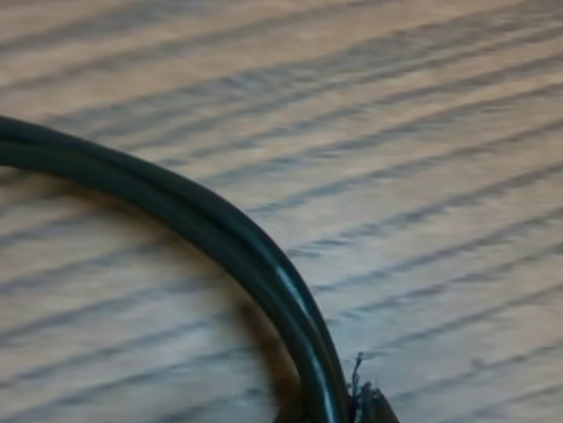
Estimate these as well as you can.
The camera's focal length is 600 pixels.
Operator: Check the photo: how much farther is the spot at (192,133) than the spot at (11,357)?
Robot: 2.0 centimeters
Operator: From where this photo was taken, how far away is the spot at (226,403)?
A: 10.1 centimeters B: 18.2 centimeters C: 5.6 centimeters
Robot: A
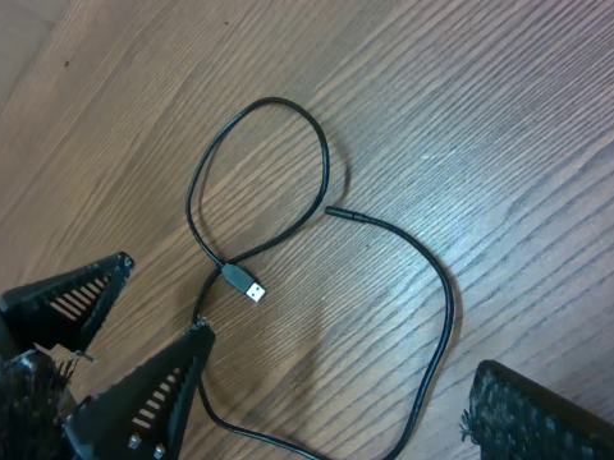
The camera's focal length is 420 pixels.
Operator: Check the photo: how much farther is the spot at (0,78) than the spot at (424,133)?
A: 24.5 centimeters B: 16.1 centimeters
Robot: A
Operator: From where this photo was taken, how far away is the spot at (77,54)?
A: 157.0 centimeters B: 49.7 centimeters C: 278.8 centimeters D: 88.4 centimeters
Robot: B
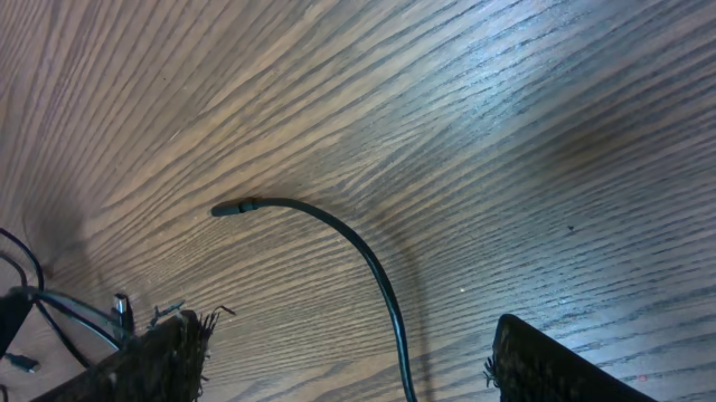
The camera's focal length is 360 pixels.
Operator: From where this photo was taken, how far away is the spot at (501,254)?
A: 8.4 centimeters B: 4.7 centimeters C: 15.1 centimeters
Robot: C
